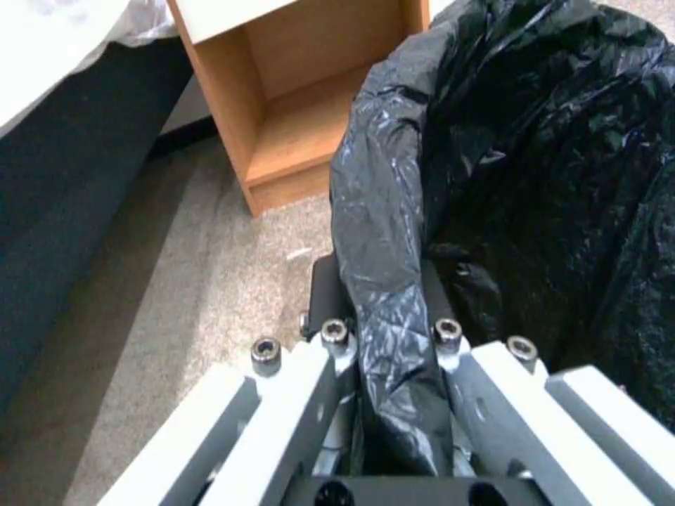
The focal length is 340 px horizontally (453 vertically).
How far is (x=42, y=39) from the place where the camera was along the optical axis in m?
0.332

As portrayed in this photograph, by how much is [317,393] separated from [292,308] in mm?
486

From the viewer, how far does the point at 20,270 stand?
1.203ft

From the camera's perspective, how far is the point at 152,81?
2.024 feet

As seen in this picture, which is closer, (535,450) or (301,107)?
(535,450)

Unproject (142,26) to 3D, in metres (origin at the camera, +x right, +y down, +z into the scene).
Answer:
(-0.318, -0.277, 0.554)

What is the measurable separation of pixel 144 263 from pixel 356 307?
0.781m

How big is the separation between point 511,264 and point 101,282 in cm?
82.8

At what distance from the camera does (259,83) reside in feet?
2.741

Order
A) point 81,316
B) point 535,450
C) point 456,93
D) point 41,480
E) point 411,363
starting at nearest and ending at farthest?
1. point 535,450
2. point 411,363
3. point 456,93
4. point 41,480
5. point 81,316

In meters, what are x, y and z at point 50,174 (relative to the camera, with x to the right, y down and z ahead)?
(-0.342, -0.069, 0.404)

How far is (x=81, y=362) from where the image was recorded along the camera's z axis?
617 millimetres

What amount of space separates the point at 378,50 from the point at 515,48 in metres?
0.743

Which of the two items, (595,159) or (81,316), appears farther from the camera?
(81,316)

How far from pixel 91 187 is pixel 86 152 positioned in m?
0.036

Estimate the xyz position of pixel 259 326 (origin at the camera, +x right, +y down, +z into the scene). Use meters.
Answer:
(-0.125, 0.091, 0.556)

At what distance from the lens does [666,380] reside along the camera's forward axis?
0.180 meters

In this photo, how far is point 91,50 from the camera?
0.413 metres

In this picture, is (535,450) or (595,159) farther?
(595,159)

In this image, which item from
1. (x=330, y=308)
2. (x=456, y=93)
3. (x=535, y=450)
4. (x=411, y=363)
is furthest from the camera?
(x=456, y=93)

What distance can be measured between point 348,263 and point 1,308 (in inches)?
16.91

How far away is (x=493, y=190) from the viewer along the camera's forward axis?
0.645 ft

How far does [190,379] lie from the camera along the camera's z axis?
529 mm
